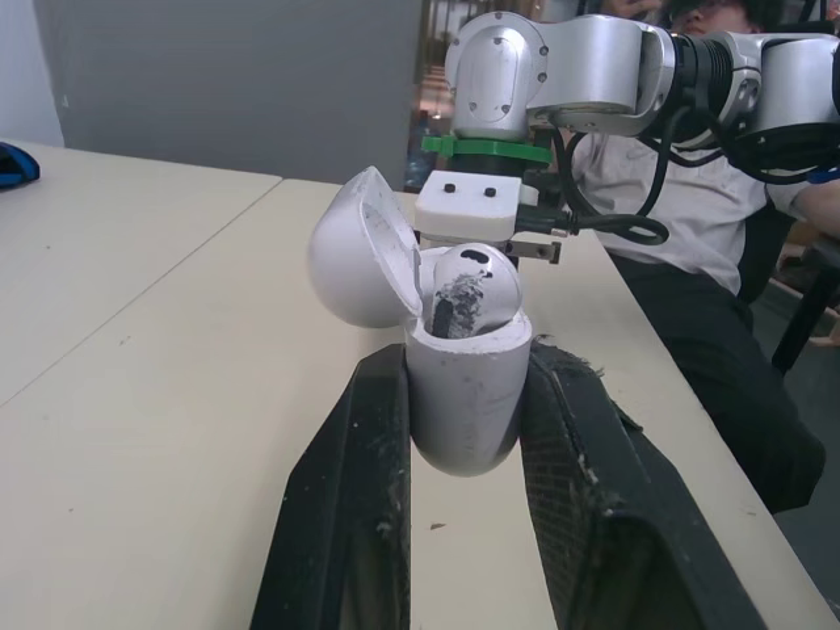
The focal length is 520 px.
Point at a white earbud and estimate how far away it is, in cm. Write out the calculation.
Pixel: (477, 281)
Endpoints: (471, 336), (483, 245)
Size in pixels = sqrt((483 - 471)**2 + (336 - 245)**2) = 92 px
Physical size ~ 1.5 cm
Depth = focal length * physical size / size in pixels = 520 * 1.5 / 92 = 8.5 cm
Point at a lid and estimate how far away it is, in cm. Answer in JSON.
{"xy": [362, 256], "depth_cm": 7.9}
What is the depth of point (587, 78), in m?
0.27
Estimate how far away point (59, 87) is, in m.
0.73
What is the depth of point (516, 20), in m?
0.28
